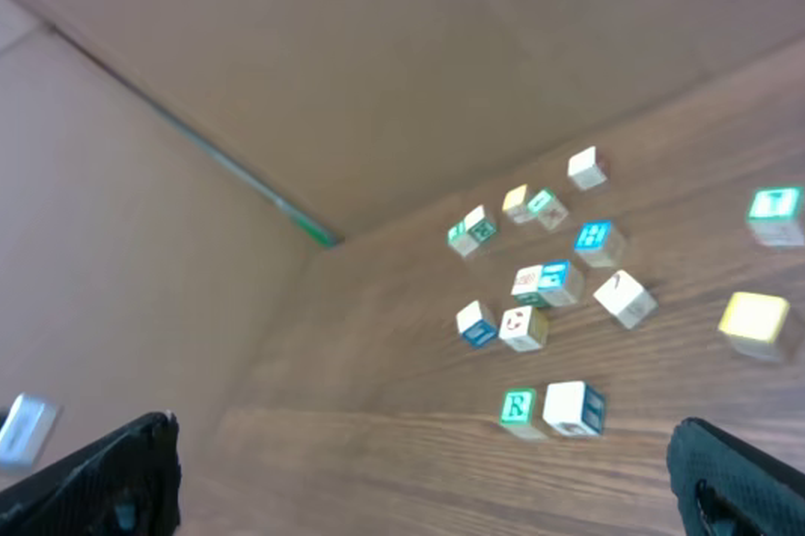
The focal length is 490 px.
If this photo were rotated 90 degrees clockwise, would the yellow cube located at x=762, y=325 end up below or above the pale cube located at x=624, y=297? below
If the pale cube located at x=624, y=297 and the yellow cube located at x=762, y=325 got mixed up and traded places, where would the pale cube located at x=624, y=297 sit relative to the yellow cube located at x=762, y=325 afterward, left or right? right
